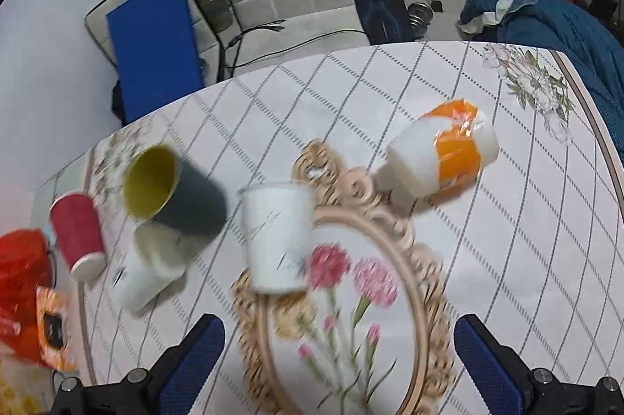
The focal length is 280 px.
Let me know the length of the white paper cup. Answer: About 3.6 inches
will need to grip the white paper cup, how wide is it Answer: About 2.2 inches
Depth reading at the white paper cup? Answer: About 8.6 inches
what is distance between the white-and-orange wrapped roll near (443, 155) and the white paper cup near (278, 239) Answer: About 5.9 inches
